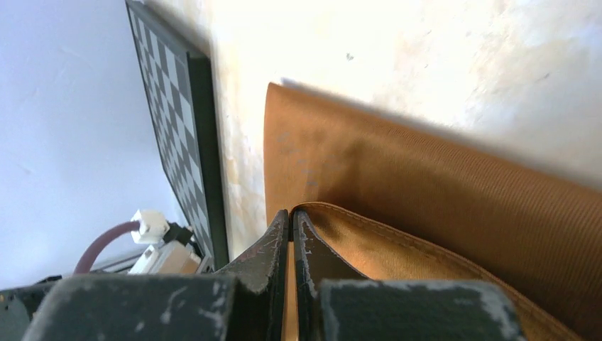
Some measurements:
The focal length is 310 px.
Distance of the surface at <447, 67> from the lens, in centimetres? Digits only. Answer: 8.7
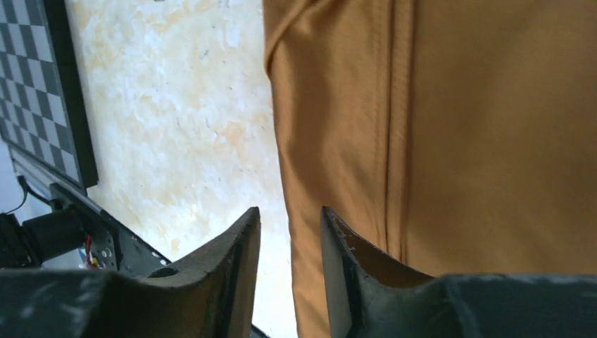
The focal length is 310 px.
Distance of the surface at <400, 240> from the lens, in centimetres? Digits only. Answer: 17.1
